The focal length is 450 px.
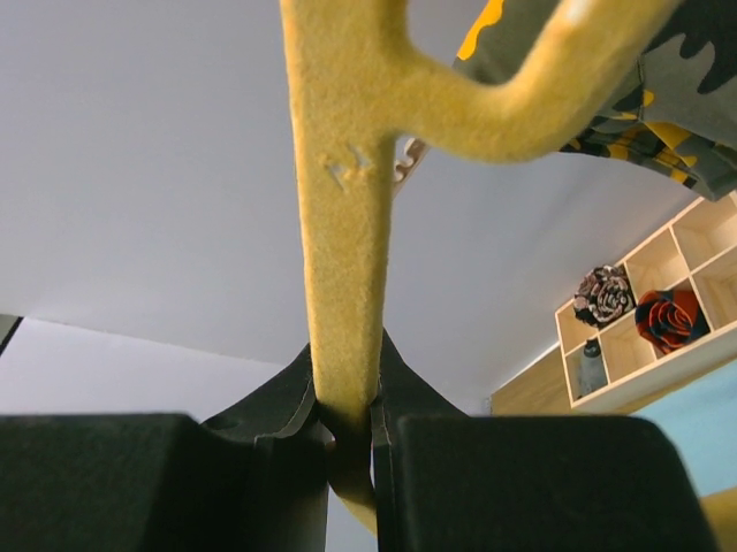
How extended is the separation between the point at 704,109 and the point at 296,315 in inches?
25.38

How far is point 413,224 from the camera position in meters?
0.596

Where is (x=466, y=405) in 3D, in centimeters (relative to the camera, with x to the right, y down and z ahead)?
(20.9, 27.9, 99.0)

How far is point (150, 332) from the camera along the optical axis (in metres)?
0.854

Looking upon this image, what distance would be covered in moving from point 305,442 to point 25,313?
98.8cm

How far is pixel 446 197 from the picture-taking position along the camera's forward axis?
1.819 ft

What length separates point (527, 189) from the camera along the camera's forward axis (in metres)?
0.536

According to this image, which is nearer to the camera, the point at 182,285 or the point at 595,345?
the point at 595,345

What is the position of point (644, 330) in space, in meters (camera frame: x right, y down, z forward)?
(0.320, 0.061, 0.526)

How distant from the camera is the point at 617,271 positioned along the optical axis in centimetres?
59.6

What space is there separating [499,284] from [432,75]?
2.154ft

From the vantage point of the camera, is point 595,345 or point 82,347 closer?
point 595,345

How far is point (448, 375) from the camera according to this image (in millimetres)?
916

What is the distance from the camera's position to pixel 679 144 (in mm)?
297

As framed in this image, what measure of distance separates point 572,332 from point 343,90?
710 mm

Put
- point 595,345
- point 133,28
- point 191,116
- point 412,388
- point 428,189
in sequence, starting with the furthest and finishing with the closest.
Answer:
point 595,345 → point 428,189 → point 191,116 → point 133,28 → point 412,388

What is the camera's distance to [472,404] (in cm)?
99.5

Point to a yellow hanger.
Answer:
(346,230)
